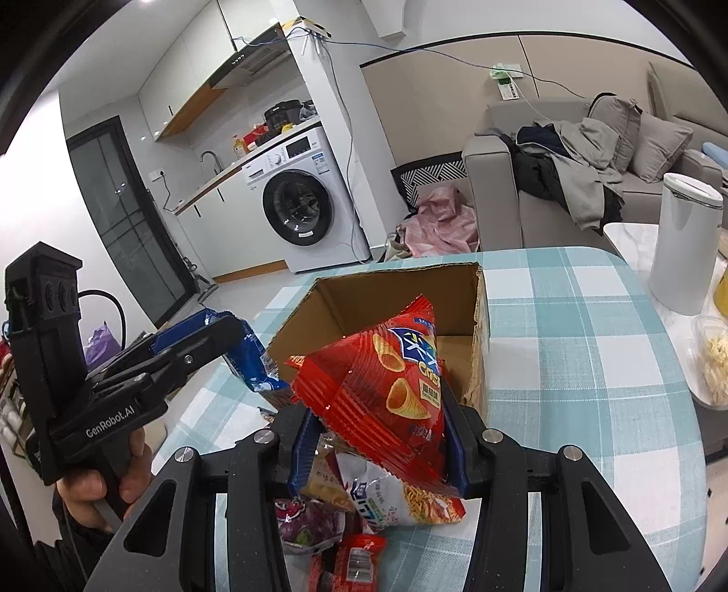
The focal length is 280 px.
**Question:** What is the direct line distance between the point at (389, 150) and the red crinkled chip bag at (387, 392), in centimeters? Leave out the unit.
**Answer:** 263.5

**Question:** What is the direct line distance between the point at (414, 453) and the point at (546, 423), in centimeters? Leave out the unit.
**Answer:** 21.0

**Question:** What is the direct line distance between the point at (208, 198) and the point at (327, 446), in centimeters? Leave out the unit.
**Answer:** 254.2

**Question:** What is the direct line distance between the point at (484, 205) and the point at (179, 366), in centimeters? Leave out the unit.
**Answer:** 148.0

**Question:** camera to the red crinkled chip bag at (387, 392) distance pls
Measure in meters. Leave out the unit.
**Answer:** 0.079

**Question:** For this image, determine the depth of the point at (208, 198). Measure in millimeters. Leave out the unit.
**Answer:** 1966

